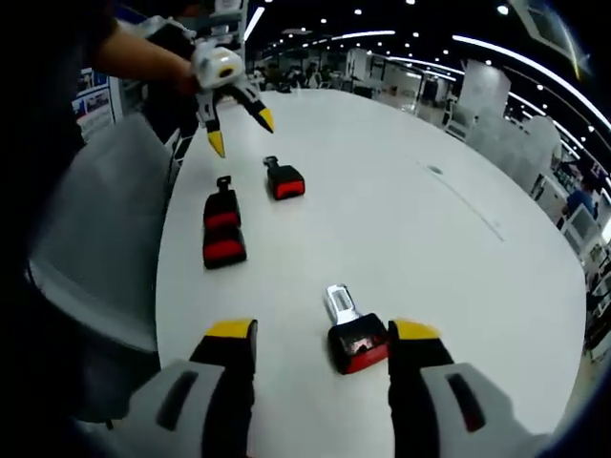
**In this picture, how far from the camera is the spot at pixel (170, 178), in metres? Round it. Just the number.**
0.37

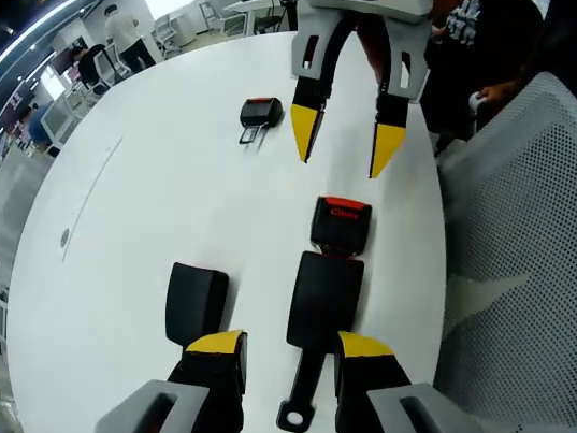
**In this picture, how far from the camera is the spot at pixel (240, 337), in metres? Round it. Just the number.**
0.09

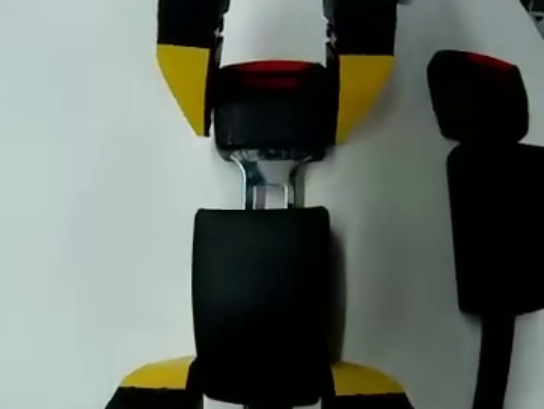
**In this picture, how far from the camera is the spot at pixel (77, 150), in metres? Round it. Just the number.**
0.17

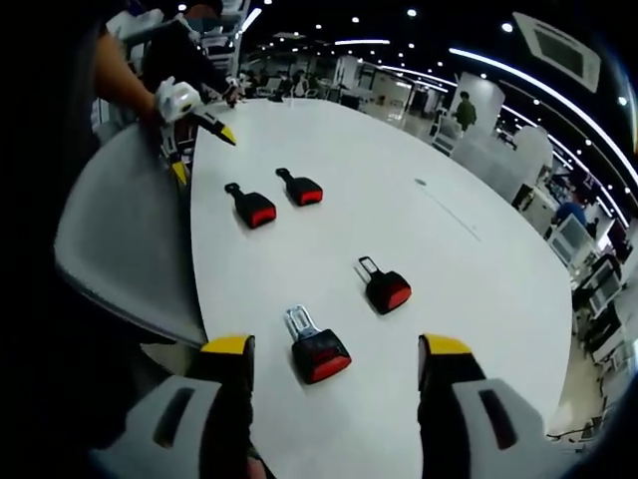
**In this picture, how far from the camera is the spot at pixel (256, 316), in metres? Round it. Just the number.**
0.23

